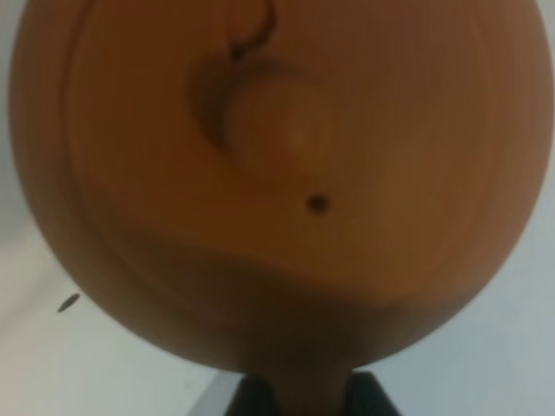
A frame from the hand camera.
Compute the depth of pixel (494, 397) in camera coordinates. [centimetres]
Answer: 43.0
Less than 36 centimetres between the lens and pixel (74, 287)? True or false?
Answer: True.
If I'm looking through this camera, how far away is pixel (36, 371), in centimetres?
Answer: 26.3
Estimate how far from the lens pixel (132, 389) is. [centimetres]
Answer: 35.1
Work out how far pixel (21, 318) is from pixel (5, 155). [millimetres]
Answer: 73
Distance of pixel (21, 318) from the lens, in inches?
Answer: 9.2
